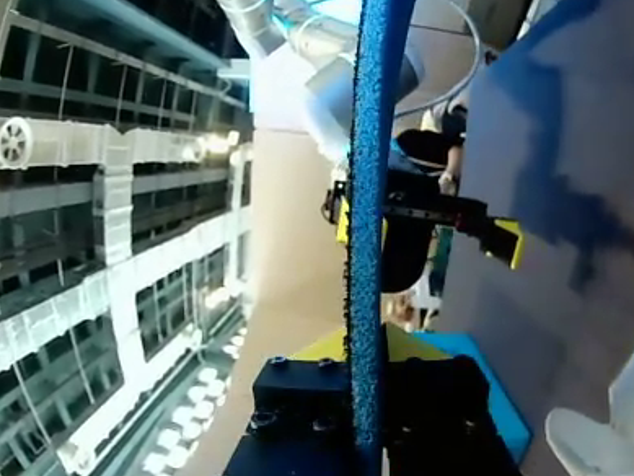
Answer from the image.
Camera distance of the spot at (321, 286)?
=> Approx. 2668 mm.
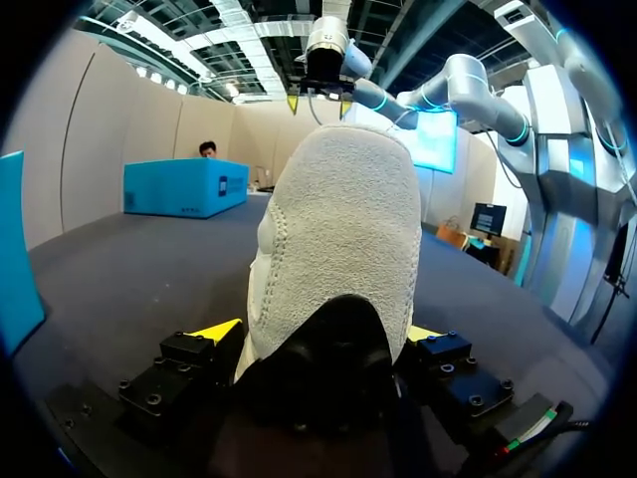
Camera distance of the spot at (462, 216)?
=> Approx. 2149 mm.
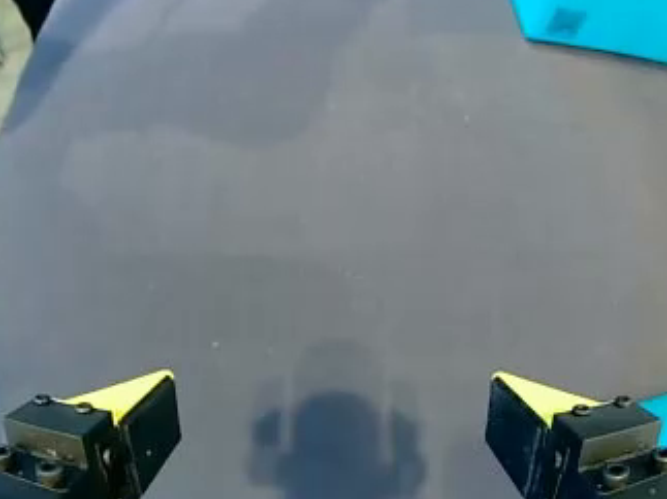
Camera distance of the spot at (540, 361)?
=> Approx. 336 mm.
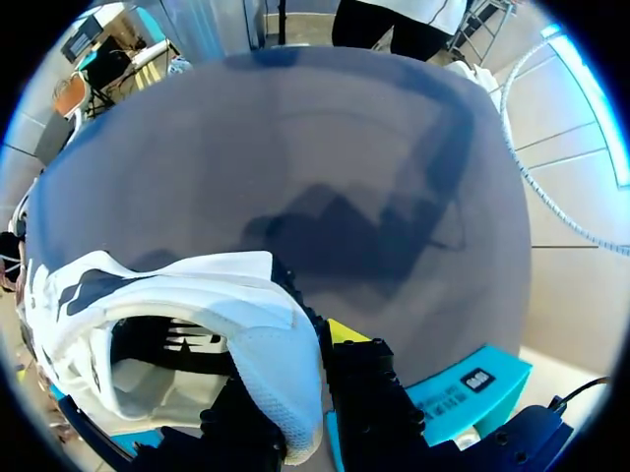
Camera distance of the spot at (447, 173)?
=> Approx. 283 mm.
